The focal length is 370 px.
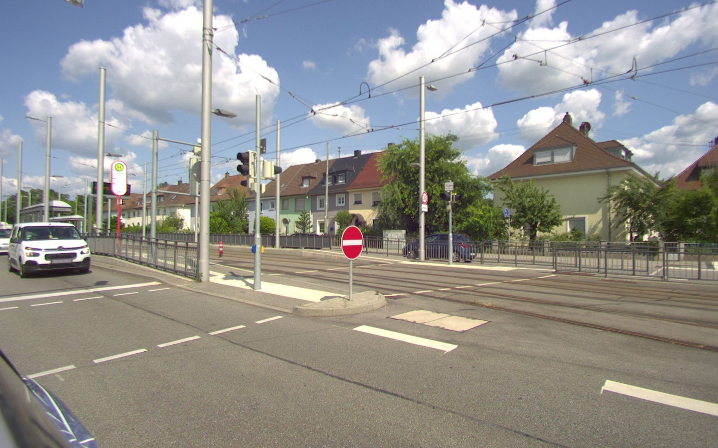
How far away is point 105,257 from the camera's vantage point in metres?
14.8

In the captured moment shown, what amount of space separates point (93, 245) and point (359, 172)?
31167 mm

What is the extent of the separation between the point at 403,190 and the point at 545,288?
22977 mm

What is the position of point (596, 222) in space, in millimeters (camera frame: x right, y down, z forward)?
(17328, -84, 27633)

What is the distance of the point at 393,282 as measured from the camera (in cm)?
1027

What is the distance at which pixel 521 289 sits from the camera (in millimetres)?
9092

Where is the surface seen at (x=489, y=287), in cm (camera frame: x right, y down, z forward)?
(322, 154, 931)

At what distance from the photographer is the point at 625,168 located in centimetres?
2598

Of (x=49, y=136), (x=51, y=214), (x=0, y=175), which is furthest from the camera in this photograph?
(x=0, y=175)

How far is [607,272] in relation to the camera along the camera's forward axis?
1322 centimetres

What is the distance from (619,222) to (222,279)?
27.6 m

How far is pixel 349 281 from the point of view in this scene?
1037 cm

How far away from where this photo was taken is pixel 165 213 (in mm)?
71328

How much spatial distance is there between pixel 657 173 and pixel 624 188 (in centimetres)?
186

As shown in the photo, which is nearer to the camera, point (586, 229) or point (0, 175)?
point (586, 229)

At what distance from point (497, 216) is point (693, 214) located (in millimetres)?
12220

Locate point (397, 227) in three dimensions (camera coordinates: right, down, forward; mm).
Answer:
(3525, 342, 34016)

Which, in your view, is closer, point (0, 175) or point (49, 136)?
point (49, 136)

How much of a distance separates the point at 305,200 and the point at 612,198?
31.7 m

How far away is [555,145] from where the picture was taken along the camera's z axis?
30002mm

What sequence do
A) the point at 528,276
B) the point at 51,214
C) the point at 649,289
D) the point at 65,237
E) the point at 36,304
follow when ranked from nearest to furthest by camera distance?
the point at 36,304, the point at 649,289, the point at 528,276, the point at 65,237, the point at 51,214

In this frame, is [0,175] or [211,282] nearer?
[211,282]

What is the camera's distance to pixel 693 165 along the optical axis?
129ft
